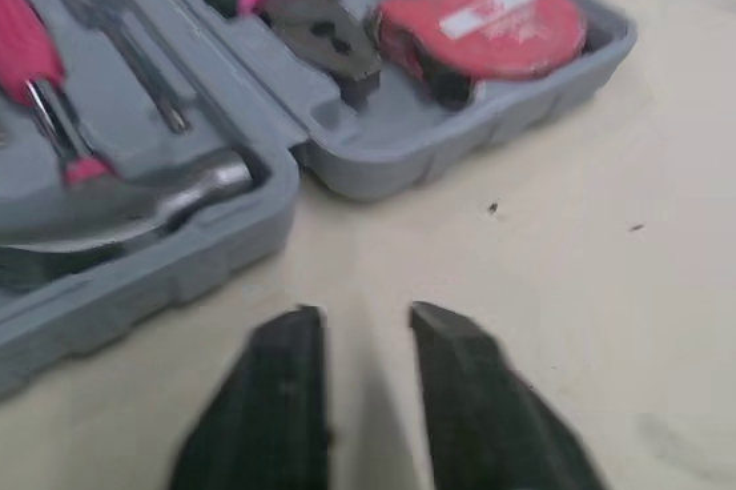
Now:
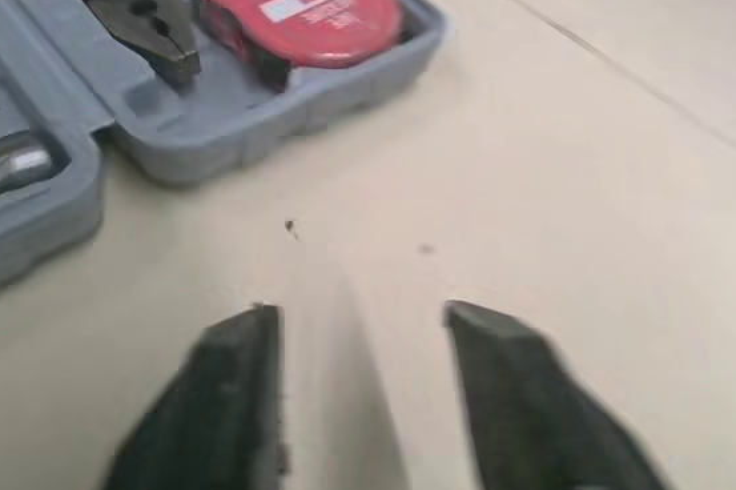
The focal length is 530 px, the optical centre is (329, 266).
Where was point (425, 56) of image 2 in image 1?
[613, 66]
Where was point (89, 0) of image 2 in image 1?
[273, 25]
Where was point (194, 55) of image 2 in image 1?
[376, 72]
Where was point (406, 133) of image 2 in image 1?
[590, 149]
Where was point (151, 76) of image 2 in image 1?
[337, 94]
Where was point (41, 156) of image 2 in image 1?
[243, 170]
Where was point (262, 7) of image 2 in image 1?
[440, 24]
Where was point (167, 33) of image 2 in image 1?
[347, 53]
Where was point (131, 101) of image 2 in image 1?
[319, 118]
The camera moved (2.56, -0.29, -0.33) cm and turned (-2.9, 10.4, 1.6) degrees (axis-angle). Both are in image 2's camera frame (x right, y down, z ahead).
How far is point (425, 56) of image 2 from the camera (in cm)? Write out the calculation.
In image 1: (613, 66)
Lens distortion: small
Without the rotation = (613, 66) rotated by (2.9, -10.4, -1.6) degrees = (498, 45)
Shift in x = 498 - 425 = 73 px
Pixels from centre = 498 - 329 = 169 px
Depth = (focal length * move right - pixels from centre * move ahead) / shift = (530 * 2.56 - 169 * (-0.33)) / 73 = (1356.8 - (-55.77)) / 73 = 1412.57 / 73 = 19.4 cm
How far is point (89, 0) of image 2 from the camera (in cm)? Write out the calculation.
In image 1: (273, 25)
Lens distortion: small
Without the rotation = (273, 25) rotated by (2.9, -10.4, -1.6) degrees = (162, -15)
Shift in x = 162 - 89 = 73 px
Pixels from centre = 162 - 329 = -167 px
Depth = (focal length * move right - pixels from centre * move ahead) / shift = (530 * 2.56 - (-167) * (-0.33)) / 73 = (1356.8 - 55.11) / 73 = 1301.69 / 73 = 17.8 cm
